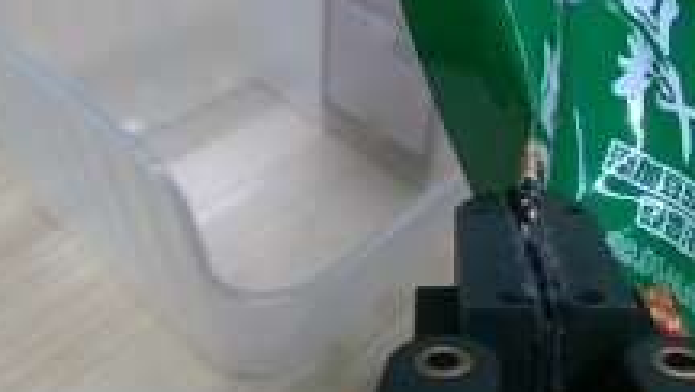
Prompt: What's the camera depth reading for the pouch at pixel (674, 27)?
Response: Approximately 14.0cm.

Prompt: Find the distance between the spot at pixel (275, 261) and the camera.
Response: 25.3cm from the camera.

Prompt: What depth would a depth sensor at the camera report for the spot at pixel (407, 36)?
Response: 24.3cm, roughly.

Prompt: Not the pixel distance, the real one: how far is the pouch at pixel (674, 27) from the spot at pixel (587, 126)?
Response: Around 3.6cm, point to point.

